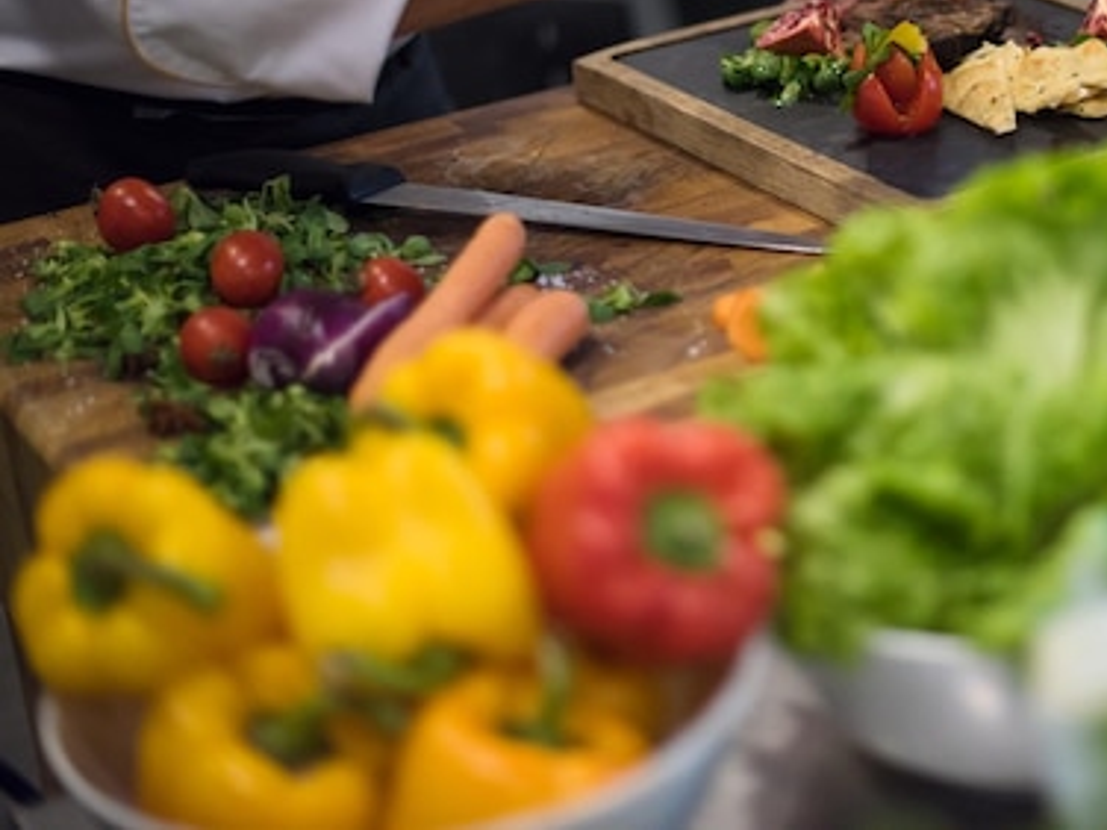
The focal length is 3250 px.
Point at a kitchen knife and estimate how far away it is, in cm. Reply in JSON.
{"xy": [463, 198], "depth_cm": 160.2}
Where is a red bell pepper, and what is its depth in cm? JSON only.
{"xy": [660, 537], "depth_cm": 102.6}
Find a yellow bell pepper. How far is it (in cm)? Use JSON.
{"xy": [401, 554], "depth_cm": 101.5}
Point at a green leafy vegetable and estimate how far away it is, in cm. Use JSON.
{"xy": [1043, 392], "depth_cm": 107.9}
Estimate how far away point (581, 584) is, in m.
1.017
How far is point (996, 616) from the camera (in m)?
1.034
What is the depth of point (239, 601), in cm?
105.9
